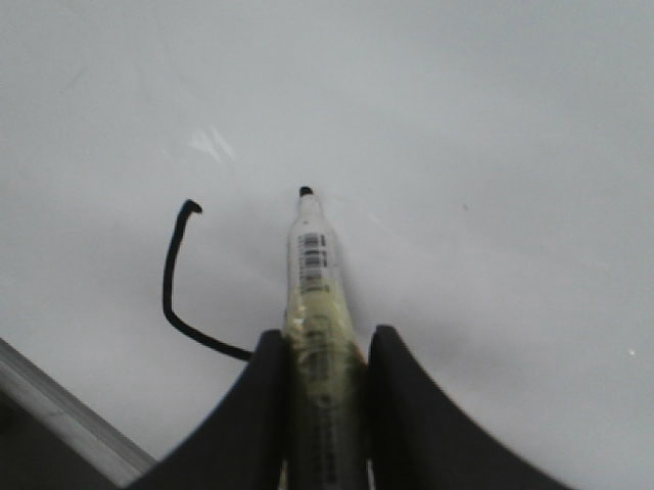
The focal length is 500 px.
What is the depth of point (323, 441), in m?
0.090
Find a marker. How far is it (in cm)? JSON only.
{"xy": [325, 433], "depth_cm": 9.1}
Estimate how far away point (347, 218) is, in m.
0.157
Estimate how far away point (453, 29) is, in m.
0.139
